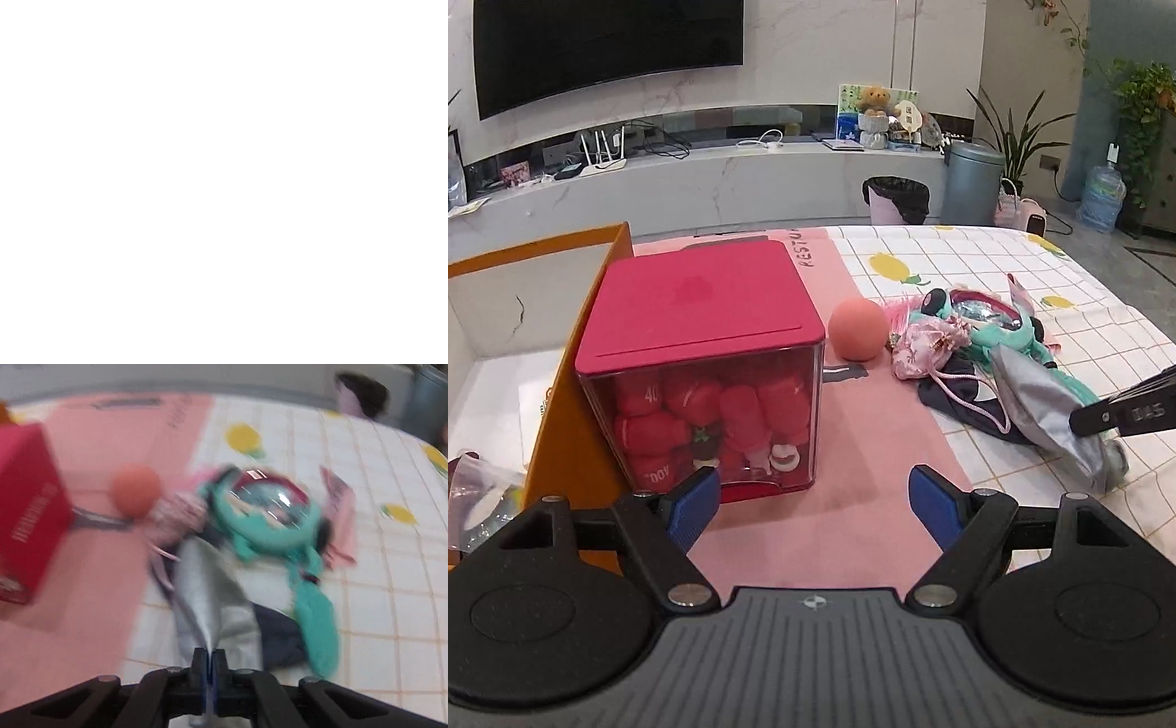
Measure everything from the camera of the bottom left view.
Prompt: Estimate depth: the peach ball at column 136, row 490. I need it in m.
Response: 0.280 m

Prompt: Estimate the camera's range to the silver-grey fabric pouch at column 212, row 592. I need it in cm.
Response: 14.3 cm

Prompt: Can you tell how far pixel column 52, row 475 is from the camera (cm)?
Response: 25.6 cm

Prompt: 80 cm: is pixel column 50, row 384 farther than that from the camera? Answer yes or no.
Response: yes

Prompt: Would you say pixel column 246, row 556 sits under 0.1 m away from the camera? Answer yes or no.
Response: no

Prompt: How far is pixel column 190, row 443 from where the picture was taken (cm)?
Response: 38.8 cm

